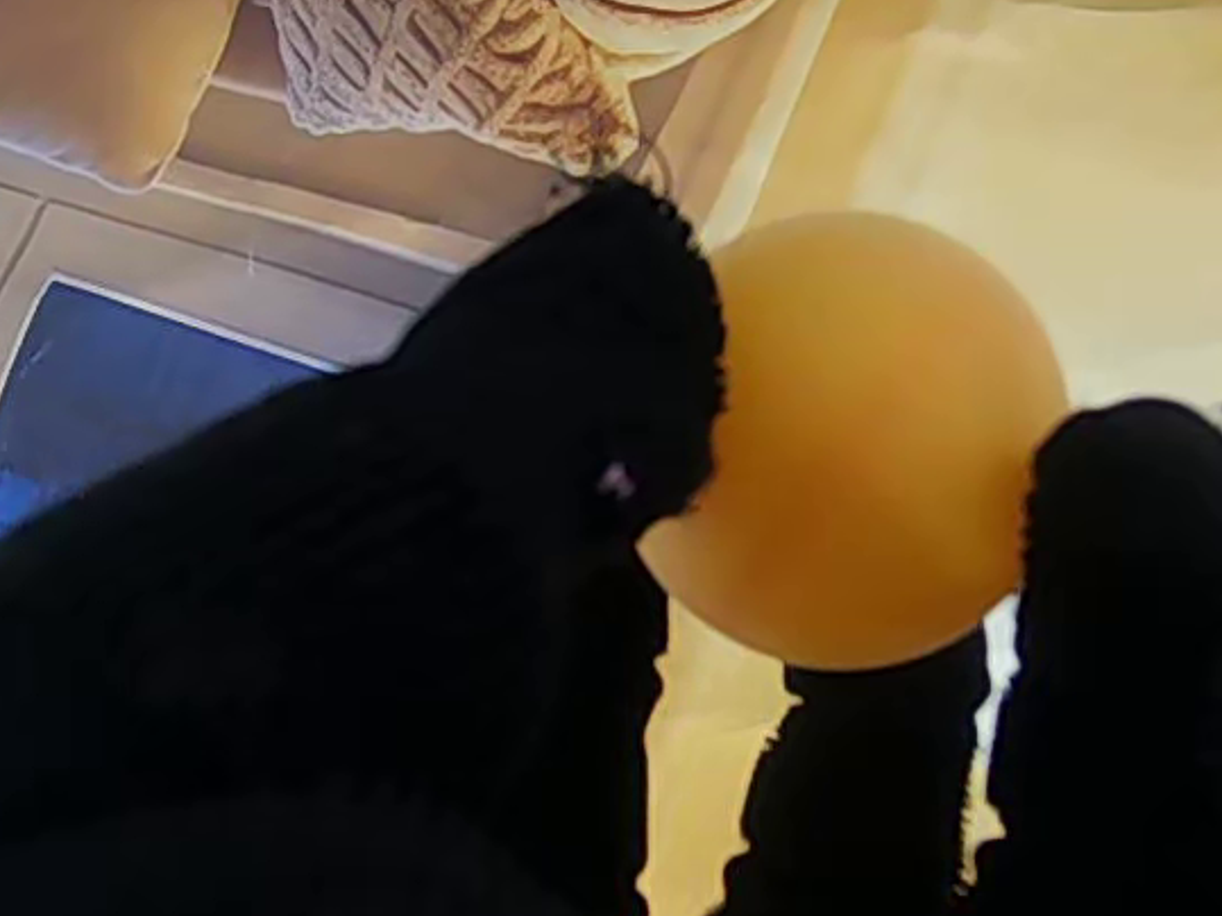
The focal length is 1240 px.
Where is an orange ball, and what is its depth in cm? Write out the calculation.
Position in the image: (842, 545)
Endpoints: (807, 664), (917, 224)
Span in pixels = √((917 - 807)² + (664 - 224)²) = 454 px
Real span ≈ 4.4 cm
Distance = focal length × real span / span in pixels = 1240 × 4.4 / 454 = 12.0 cm
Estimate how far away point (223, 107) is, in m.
0.616
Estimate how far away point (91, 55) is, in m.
0.644
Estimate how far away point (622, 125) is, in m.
0.535
